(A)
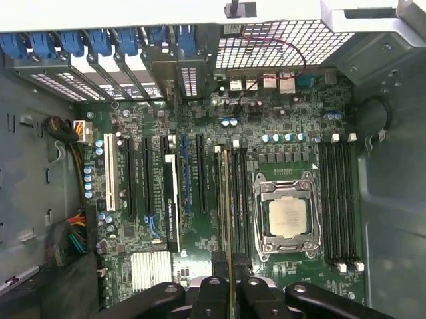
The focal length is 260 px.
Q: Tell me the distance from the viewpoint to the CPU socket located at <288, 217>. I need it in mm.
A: about 302 millimeters
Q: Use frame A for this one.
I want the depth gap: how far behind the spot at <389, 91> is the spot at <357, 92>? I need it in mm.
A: about 49 millimeters
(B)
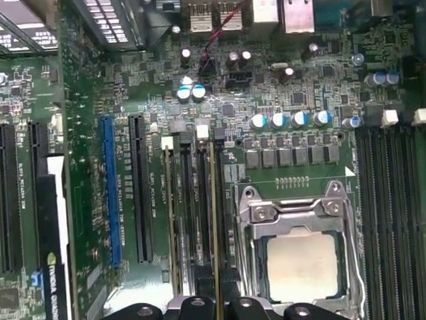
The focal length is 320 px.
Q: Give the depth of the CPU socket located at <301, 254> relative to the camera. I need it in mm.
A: about 201 millimeters
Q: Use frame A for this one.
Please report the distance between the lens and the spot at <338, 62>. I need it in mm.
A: about 262 millimeters
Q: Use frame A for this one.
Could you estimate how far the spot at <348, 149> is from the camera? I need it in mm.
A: about 310 millimeters
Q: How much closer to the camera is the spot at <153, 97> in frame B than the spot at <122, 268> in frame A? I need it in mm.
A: 101 millimeters
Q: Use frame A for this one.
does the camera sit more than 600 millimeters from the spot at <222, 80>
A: no
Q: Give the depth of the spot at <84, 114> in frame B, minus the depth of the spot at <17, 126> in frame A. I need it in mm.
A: -57 millimeters
